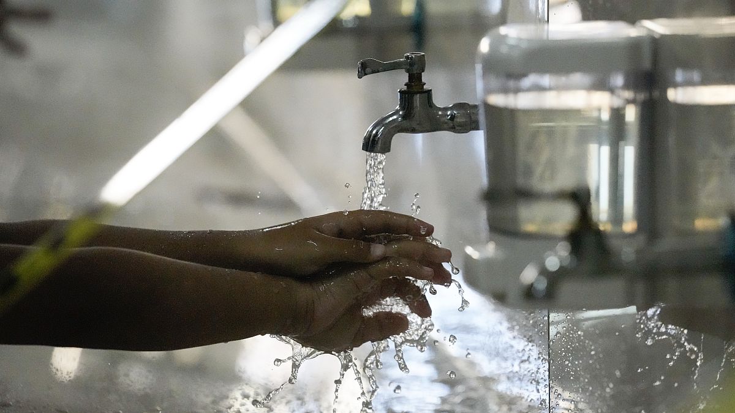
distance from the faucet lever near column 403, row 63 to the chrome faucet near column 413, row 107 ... 4.0 centimeters.
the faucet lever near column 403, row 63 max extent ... 5.6 centimeters.
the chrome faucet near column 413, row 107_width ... 11.1 centimeters.
